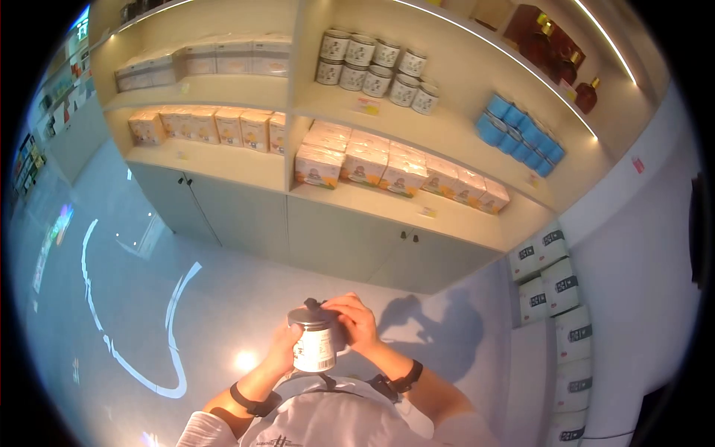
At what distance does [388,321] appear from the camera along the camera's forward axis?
61.83 inches

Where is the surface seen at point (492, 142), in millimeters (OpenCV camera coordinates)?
(516, -344, 721)

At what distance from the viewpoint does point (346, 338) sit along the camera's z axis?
363mm

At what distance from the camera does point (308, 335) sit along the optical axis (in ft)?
1.100

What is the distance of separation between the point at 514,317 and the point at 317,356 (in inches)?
84.27

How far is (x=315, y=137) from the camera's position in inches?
32.42

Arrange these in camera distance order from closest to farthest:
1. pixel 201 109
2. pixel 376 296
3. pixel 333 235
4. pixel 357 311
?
pixel 357 311 → pixel 201 109 → pixel 376 296 → pixel 333 235

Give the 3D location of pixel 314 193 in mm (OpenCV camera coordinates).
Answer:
(-167, -149, 875)

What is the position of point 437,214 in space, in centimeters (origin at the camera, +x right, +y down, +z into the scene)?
(35.4, -7.6, 97.0)

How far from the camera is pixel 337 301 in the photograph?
0.393 m

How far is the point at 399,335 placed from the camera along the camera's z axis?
1.485m

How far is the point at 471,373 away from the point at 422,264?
1246 mm

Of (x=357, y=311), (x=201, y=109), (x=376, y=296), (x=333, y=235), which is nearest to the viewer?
(x=357, y=311)

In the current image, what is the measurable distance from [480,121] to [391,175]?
44.7 cm

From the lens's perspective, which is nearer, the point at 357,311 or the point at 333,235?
the point at 357,311

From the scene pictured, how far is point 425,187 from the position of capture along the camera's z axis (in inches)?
39.47

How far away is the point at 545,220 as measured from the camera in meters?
0.910

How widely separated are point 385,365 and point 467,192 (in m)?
0.879

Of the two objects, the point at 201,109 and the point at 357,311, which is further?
the point at 201,109

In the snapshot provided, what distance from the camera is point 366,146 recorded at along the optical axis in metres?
0.872

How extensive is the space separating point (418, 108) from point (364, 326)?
69.5cm

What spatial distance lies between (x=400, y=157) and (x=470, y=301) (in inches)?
64.40
